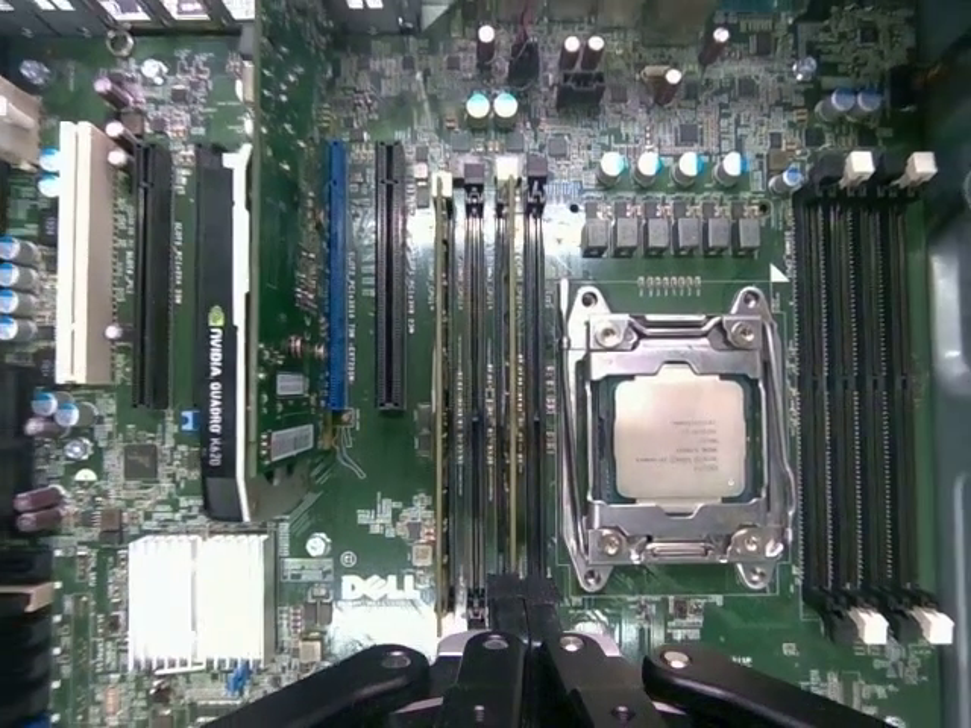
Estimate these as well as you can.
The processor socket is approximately 0.044m in width.
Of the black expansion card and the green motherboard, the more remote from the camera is the green motherboard.
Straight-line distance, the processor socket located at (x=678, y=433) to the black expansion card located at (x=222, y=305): 0.143m.
